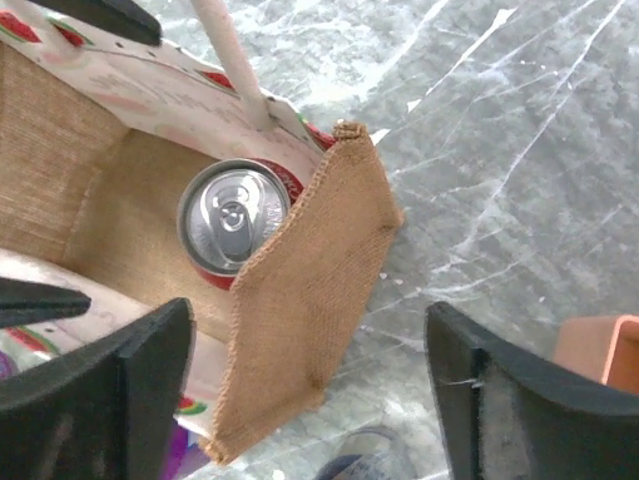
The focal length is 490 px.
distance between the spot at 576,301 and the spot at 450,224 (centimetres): 8.8
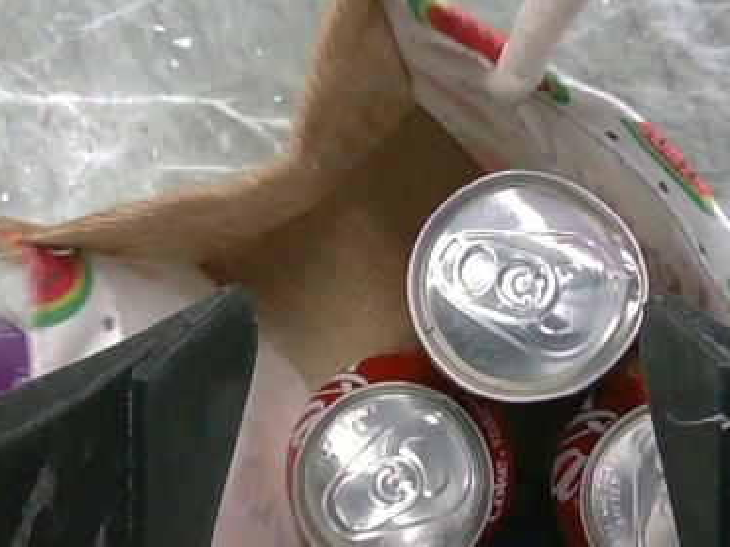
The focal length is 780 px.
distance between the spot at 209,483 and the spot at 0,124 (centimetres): 28.4
